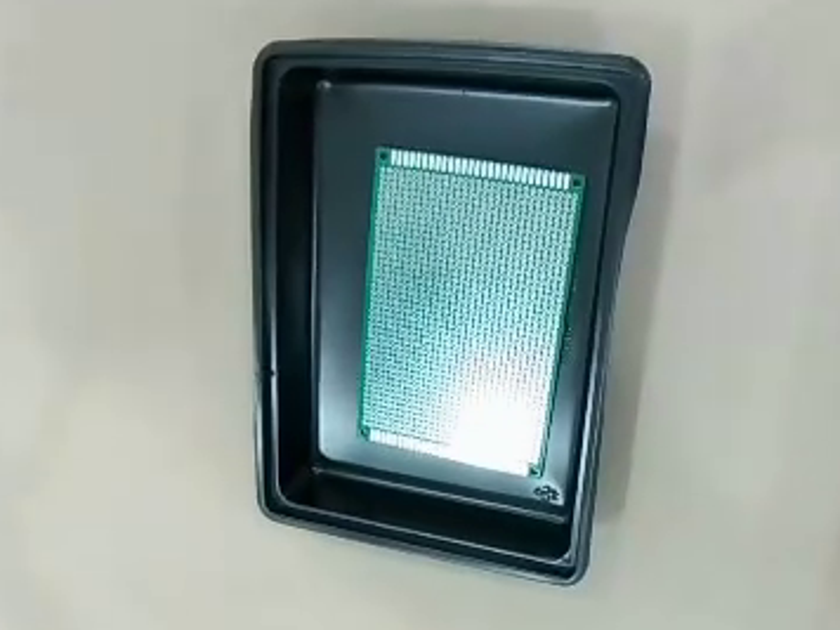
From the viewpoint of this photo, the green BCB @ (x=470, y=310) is 31.8 centimeters away.
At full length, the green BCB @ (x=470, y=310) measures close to 11.8 centimeters.
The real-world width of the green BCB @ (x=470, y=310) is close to 7.8 centimeters.
